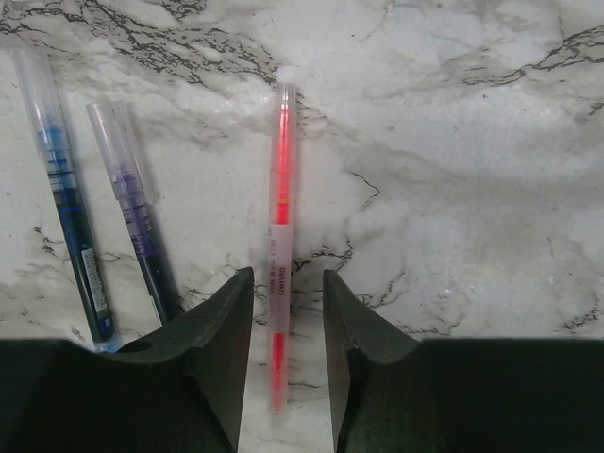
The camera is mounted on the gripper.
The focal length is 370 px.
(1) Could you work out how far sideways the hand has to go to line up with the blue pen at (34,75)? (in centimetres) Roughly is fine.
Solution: 11cm to the left.
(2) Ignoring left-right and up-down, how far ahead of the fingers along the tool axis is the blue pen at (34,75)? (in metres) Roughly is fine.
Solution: 0.07m.
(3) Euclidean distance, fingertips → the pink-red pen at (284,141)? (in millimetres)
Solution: 55mm.
